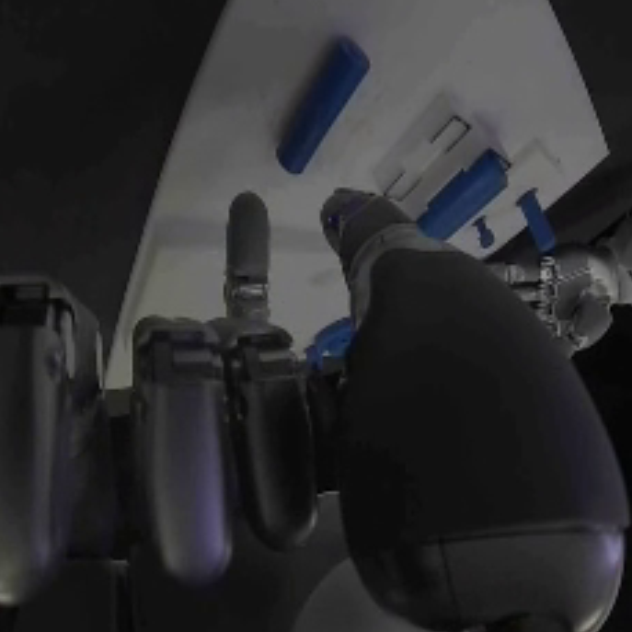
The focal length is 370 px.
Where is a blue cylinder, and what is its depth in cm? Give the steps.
Pixel: (343, 67)
Opposite edges: (285, 169), (357, 48)
Span in pixels = √((357 - 285)² + (169 - 48)²) = 141 px
Real span ≈ 5.1 cm
Depth = focal length · real span / span in pixels = 370 · 5.1 / 141 = 13.4 cm
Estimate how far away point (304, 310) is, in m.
0.324
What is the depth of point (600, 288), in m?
0.392
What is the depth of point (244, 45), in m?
0.120
